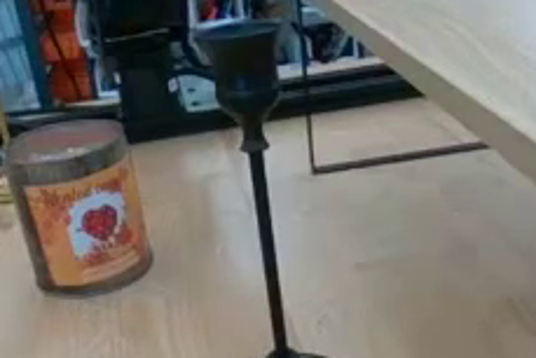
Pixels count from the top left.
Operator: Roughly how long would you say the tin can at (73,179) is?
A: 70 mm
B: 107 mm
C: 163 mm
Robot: B
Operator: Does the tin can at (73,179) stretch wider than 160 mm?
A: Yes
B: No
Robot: B
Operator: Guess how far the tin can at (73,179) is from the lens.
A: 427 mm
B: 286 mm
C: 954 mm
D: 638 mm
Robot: A
